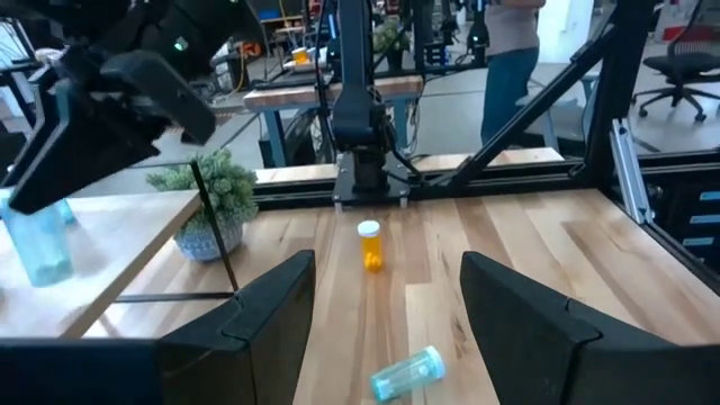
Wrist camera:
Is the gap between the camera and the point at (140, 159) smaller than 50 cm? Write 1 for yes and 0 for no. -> 1
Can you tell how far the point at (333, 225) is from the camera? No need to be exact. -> 57 cm
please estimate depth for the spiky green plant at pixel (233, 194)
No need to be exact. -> 49 cm
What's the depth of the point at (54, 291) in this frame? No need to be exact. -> 25 cm
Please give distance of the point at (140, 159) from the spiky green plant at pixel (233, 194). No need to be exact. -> 25 cm
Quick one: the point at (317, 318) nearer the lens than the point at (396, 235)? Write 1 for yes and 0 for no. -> 1
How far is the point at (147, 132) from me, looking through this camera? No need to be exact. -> 24 cm
